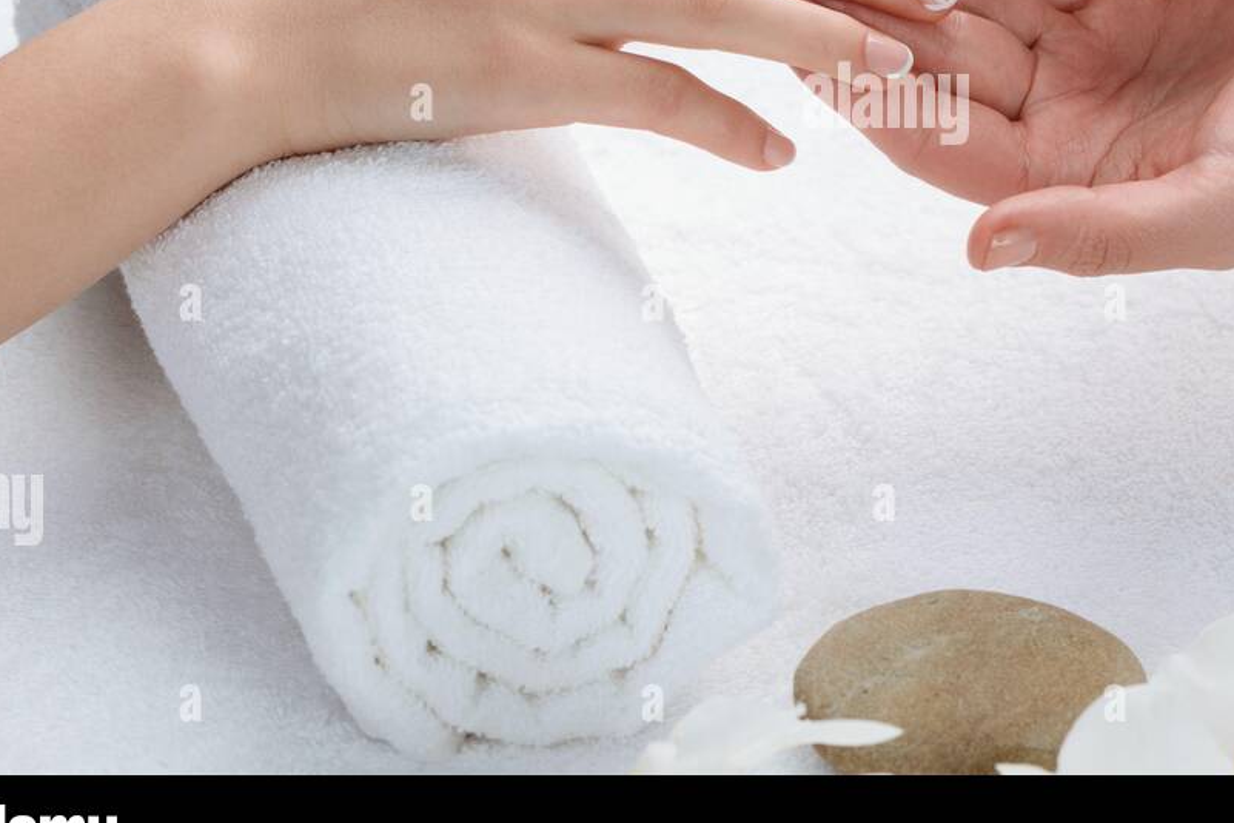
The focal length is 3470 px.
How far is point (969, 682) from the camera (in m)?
0.672
